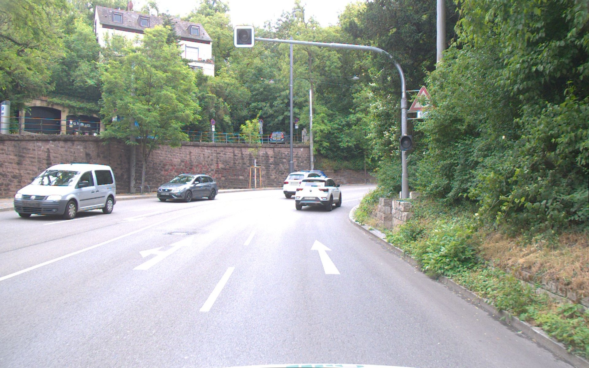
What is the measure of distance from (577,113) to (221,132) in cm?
5229

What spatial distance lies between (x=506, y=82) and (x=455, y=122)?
324 centimetres

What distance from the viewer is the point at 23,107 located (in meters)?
33.5

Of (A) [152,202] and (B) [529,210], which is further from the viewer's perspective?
(A) [152,202]

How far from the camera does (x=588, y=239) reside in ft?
20.9

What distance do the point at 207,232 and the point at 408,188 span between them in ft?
20.2

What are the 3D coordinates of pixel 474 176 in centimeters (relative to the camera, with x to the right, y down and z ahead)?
(362, -9, 1021)

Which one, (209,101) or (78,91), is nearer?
(78,91)

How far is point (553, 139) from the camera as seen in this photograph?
23.2 ft

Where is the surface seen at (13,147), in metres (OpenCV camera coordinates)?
(-14.82, -1.68, 25.63)

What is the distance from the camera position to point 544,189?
6847mm

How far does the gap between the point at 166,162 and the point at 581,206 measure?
3392 cm

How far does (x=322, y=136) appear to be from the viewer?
52743 millimetres

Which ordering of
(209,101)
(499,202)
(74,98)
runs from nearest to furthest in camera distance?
(499,202) < (74,98) < (209,101)

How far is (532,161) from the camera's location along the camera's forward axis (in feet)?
23.5

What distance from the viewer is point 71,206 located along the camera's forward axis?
54.7 ft

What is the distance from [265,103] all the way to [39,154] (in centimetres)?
3775

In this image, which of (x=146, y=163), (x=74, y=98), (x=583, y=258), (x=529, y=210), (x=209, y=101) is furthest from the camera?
(x=209, y=101)

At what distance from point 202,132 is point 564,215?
48.0 metres

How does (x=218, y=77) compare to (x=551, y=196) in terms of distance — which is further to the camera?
(x=218, y=77)

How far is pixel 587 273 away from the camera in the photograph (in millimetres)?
5461

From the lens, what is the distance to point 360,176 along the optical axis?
54348 millimetres

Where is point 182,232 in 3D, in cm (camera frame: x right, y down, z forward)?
(-340, 143, 1447)
